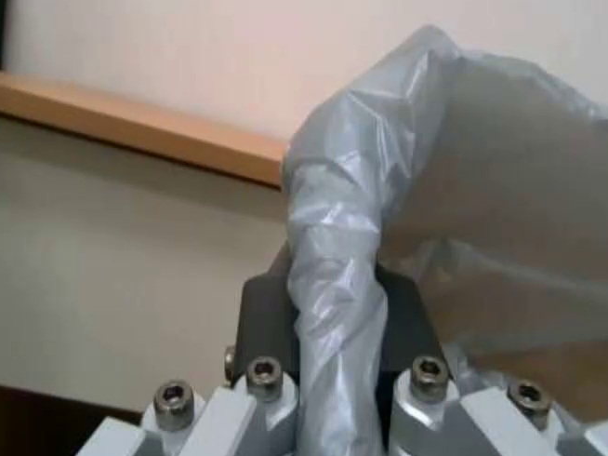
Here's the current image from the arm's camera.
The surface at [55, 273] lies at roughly 30.6 centimetres from the camera.
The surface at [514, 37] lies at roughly 66.8 centimetres from the camera.
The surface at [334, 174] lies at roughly 12.2 centimetres from the camera.
